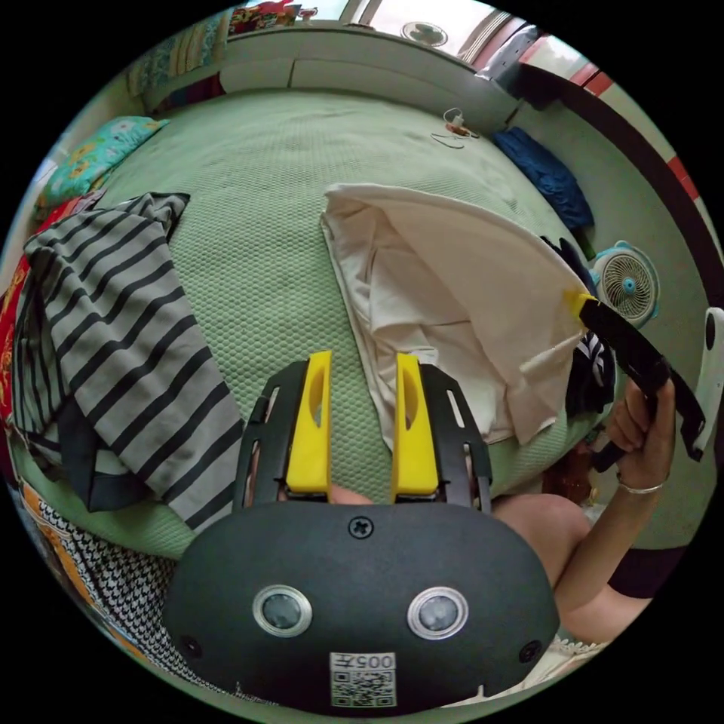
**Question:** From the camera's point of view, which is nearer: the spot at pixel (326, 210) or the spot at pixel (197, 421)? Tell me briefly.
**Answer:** I'd say the spot at pixel (197, 421).

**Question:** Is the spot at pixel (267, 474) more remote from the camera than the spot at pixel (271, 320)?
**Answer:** No.

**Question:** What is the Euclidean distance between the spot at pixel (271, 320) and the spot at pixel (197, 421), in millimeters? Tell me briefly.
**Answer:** The distance is about 126 millimeters.

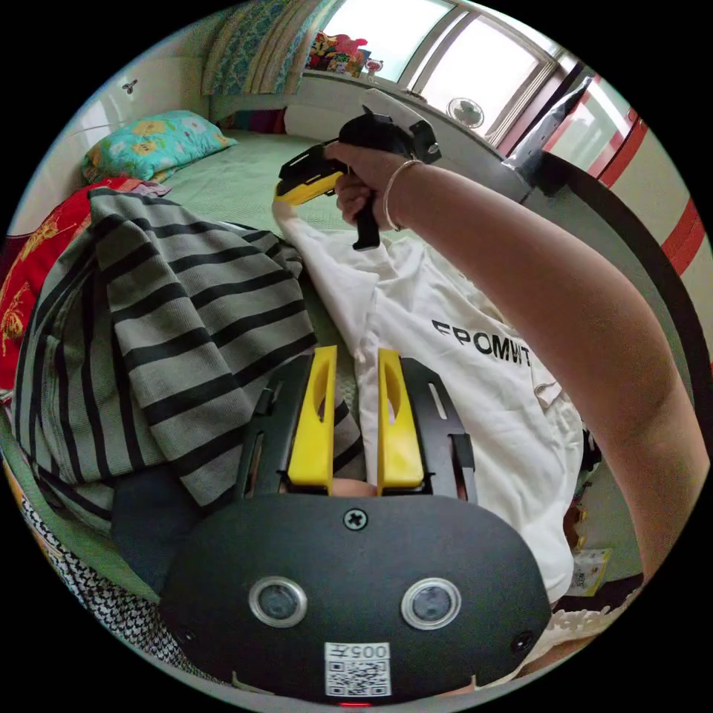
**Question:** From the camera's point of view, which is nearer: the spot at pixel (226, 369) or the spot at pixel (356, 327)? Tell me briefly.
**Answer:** I'd say the spot at pixel (226, 369).

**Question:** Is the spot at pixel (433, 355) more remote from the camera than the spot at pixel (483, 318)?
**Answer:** No.

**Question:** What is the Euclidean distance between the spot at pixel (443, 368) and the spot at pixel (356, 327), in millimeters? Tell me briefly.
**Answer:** The distance is about 144 millimeters.

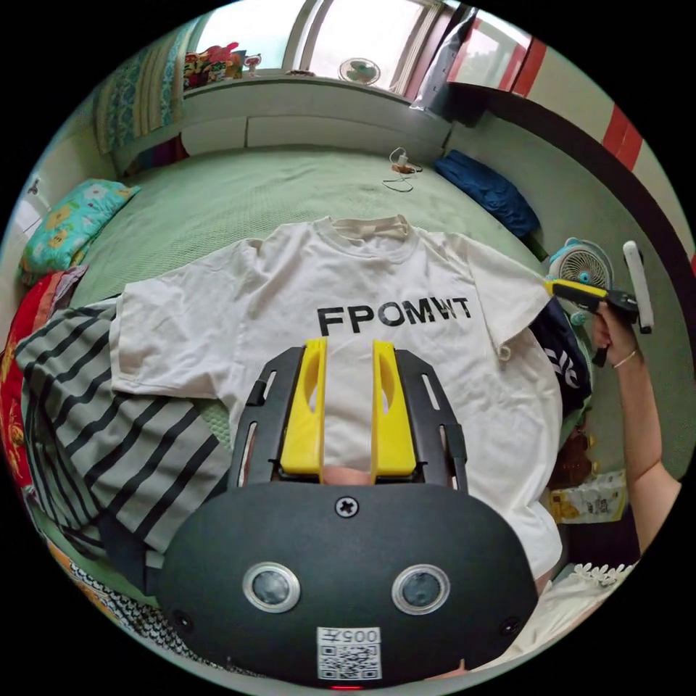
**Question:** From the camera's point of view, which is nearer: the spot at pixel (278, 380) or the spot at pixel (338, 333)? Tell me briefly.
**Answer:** I'd say the spot at pixel (278, 380).

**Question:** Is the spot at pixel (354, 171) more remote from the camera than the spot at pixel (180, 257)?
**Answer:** Yes.

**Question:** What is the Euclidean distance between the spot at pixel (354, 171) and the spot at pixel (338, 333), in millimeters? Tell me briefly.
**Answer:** The distance is about 825 millimeters.

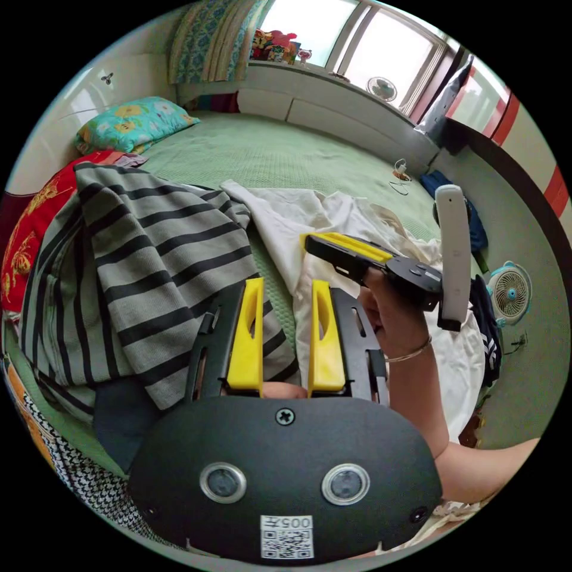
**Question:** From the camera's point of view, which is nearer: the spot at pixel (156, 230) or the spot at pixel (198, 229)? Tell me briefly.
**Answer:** I'd say the spot at pixel (156, 230).

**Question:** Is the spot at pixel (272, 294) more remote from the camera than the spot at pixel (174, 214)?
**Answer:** Yes.

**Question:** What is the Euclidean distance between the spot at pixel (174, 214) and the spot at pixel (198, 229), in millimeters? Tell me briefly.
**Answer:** The distance is about 34 millimeters.

